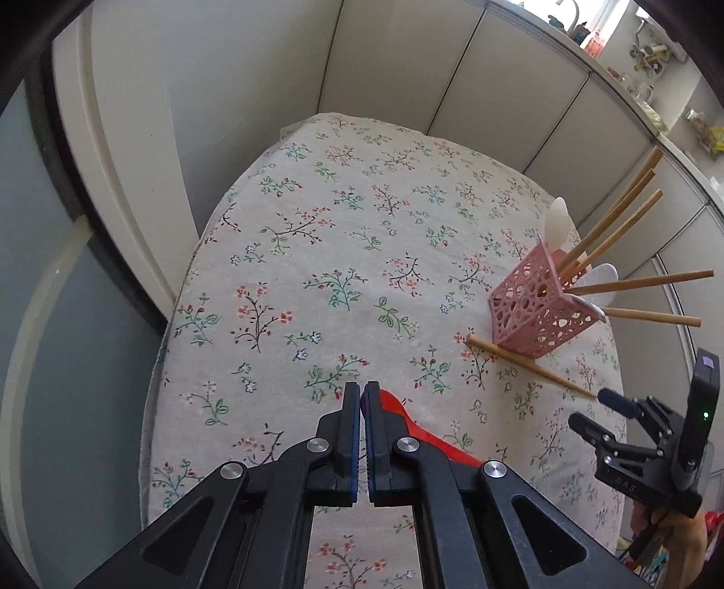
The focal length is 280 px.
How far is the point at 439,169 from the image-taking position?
1.303ft

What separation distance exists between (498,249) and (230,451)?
0.388 m

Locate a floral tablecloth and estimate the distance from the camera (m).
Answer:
[344,254], 0.272 m

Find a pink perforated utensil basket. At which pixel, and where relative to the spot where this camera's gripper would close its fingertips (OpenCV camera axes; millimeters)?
[539,308], offset (156, -43, 82)

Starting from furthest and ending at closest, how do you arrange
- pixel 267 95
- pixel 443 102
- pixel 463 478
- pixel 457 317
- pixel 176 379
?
pixel 443 102 > pixel 267 95 > pixel 457 317 > pixel 176 379 > pixel 463 478

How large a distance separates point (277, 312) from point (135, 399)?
0.152m

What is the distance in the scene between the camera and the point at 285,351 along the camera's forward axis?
21.3cm

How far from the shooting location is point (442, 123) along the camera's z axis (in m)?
0.767

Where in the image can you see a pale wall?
(217, 91)

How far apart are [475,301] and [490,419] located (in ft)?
0.421

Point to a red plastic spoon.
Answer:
(421, 431)

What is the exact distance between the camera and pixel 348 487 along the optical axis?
6.6cm

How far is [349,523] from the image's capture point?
0.550 feet

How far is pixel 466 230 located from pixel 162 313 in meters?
0.360

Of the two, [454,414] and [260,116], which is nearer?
[454,414]

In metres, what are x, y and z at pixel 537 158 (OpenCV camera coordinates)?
(0.653, -0.600, 0.773)

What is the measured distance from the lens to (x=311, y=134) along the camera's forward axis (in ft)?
1.147

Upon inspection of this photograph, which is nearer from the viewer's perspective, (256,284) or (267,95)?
(256,284)

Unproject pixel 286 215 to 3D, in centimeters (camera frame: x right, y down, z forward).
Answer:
(-8.2, -10.9, 27.4)

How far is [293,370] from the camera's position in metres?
0.208

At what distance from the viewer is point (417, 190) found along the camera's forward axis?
35.8cm
